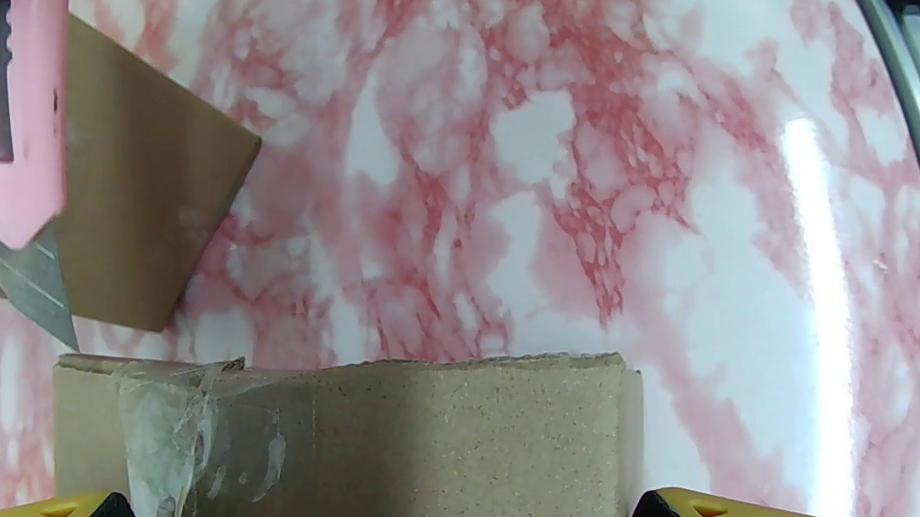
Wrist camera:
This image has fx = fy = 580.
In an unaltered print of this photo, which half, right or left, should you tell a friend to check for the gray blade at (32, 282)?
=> left
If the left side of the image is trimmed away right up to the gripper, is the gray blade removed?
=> yes
